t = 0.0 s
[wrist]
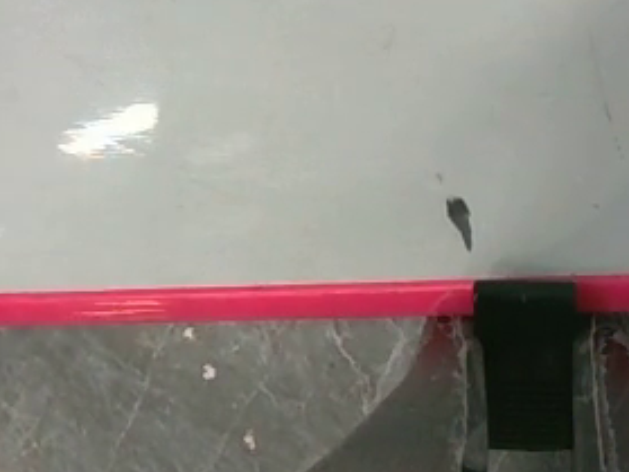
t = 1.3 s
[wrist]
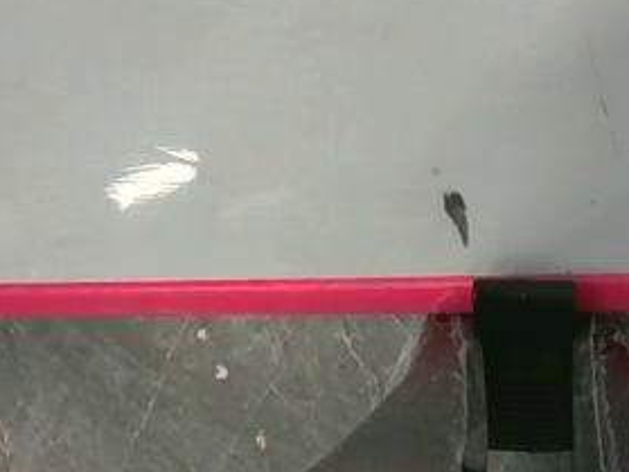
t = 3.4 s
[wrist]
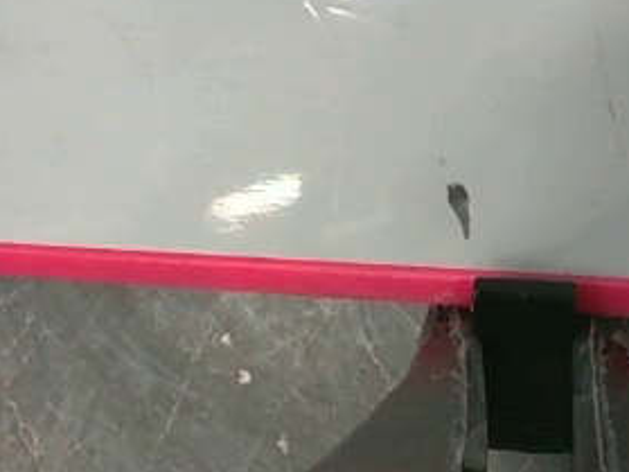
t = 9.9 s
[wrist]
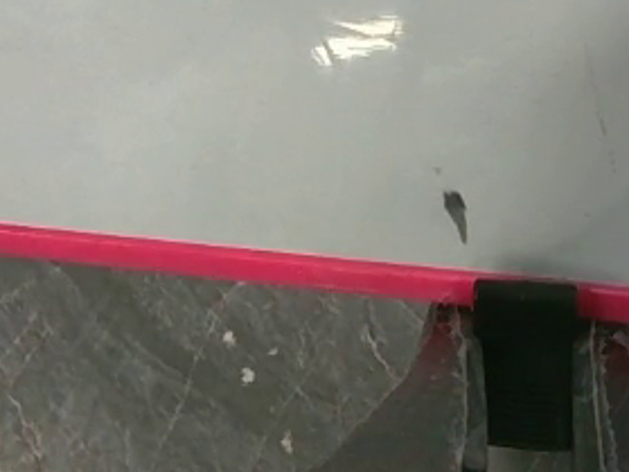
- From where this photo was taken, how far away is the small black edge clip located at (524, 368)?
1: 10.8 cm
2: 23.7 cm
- 1
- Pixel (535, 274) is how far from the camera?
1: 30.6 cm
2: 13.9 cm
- 2
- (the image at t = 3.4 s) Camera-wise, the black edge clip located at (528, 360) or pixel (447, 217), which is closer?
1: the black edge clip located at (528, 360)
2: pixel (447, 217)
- 1
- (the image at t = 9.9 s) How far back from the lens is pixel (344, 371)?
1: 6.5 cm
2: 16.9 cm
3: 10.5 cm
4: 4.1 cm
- 2
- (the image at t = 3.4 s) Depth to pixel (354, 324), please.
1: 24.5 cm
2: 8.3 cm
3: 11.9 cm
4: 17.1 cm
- 4
